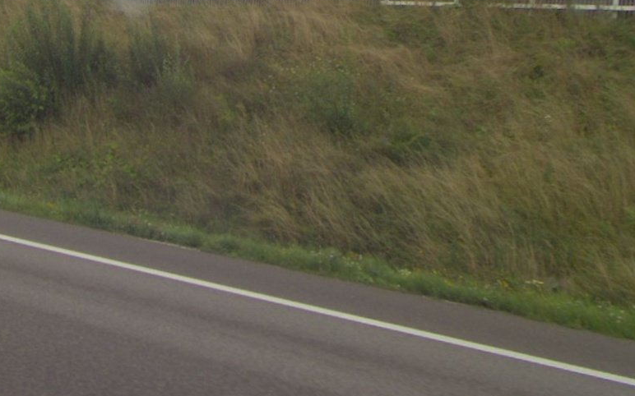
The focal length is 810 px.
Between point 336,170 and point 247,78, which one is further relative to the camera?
point 247,78

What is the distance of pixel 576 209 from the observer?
16.3m

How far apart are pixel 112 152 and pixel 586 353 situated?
13.1 metres

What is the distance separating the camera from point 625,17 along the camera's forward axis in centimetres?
2220

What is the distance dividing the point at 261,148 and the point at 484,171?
15.7ft

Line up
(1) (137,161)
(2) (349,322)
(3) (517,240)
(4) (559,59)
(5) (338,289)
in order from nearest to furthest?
(2) (349,322) < (5) (338,289) < (3) (517,240) < (1) (137,161) < (4) (559,59)

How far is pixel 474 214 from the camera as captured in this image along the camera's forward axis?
1623cm

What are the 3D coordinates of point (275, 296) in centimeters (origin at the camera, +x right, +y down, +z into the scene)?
(-52, 110, 959)

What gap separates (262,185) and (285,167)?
0.69 meters

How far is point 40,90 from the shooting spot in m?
21.2

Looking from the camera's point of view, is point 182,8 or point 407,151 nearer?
point 407,151

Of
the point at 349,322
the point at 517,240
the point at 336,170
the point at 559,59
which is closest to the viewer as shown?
the point at 349,322

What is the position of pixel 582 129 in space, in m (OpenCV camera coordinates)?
(5.51, -1.44, 18.58)

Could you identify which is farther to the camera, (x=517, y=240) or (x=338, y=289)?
(x=517, y=240)

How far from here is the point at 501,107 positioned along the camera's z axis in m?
19.6

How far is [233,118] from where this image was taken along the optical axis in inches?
765

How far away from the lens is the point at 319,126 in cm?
1911

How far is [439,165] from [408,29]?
6717 mm

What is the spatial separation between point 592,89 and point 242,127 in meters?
7.83

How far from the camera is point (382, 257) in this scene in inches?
605

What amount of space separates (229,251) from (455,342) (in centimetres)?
576

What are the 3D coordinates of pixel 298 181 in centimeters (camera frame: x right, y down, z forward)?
(-42, -33, 1740)

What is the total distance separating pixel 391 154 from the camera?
18.0 metres
